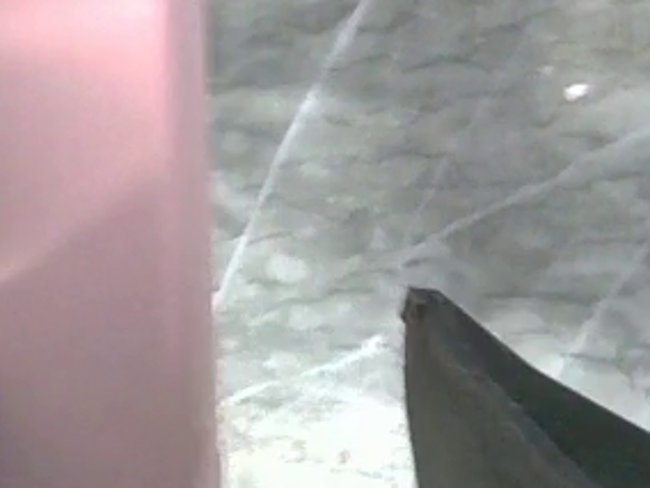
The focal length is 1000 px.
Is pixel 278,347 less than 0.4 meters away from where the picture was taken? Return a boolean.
True

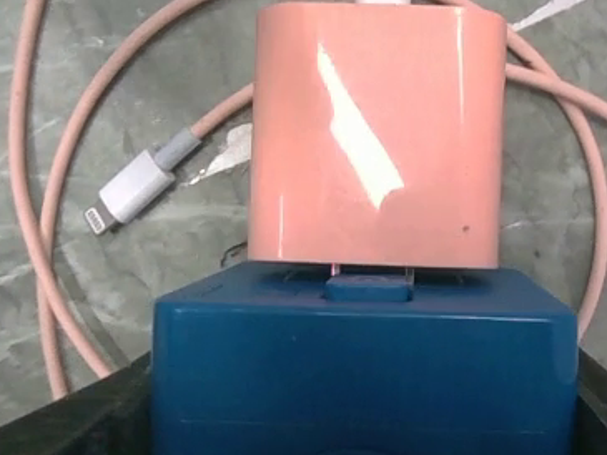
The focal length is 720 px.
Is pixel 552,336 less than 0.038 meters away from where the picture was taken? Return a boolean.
False

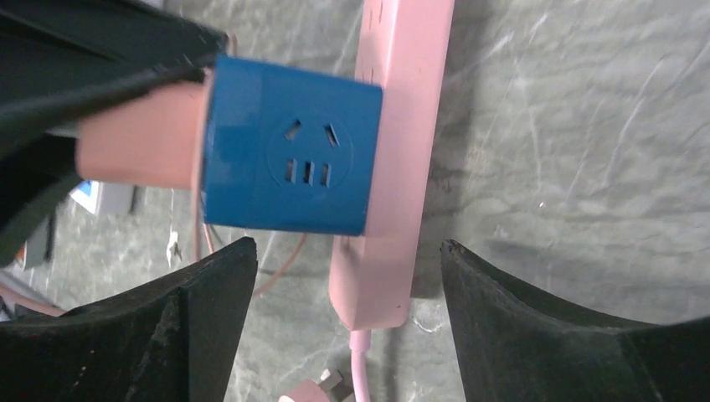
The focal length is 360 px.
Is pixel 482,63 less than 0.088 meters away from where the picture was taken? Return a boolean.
False

